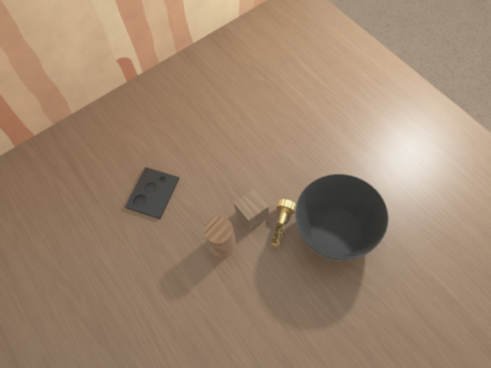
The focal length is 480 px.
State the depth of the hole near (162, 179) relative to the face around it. 0.5cm
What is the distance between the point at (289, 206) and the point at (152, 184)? 29.6cm
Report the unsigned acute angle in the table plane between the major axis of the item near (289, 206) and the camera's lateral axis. 72 degrees
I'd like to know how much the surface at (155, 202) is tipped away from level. 0 degrees
